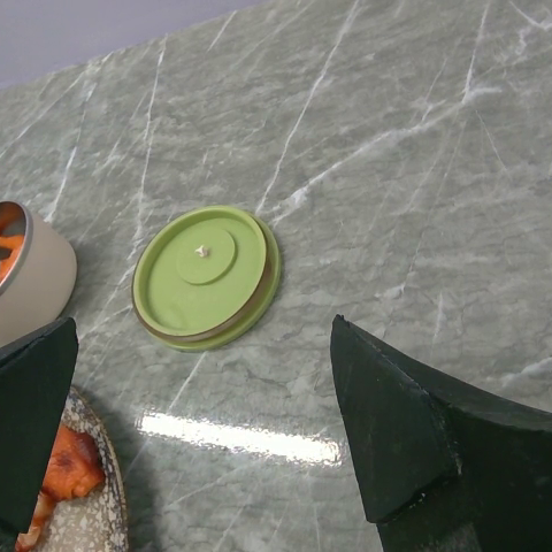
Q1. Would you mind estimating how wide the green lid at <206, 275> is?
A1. 0.107 m

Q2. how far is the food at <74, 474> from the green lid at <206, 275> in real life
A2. 0.150 m

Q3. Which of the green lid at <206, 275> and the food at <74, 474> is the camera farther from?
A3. the green lid

